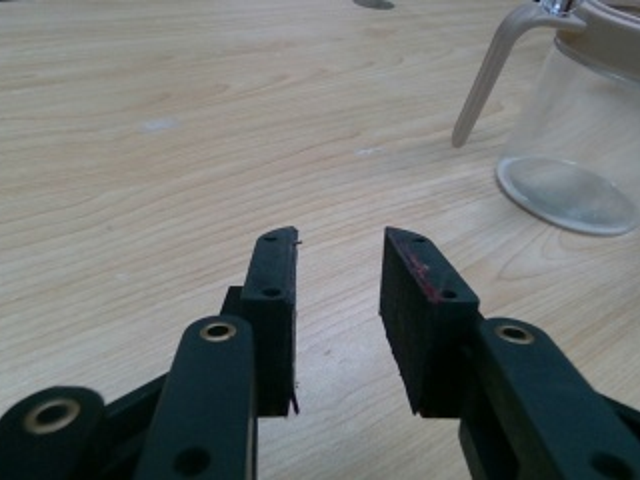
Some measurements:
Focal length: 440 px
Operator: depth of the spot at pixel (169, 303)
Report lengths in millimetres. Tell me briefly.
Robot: About 163mm.
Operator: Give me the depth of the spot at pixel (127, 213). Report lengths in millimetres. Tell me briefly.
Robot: Its depth is about 197mm.
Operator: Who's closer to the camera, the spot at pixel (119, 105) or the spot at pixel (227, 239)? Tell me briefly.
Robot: That would be the spot at pixel (227, 239).
